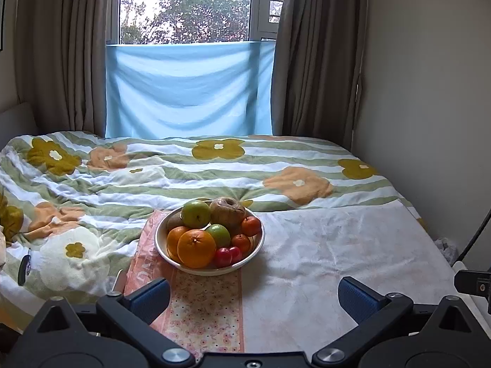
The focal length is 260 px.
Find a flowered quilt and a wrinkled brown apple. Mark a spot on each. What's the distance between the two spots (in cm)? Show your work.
Flowered quilt: at (72, 199), depth ≈ 90.1 cm
Wrinkled brown apple: at (226, 211), depth ≈ 47.1 cm
Difference in the image plane ≈ 71.2 cm
Depth difference = 90.1 - 47.1 = 43.0 cm
Straight-line distance = sqrt(difference in the image plane^2 + depth difference^2) = sqrt(71.2^2 + 43.0^2) = 83.2 cm
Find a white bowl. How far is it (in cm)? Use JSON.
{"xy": [160, 238], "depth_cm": 45.8}
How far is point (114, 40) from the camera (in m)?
1.199
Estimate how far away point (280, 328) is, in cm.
35.5
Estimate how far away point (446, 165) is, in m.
0.892
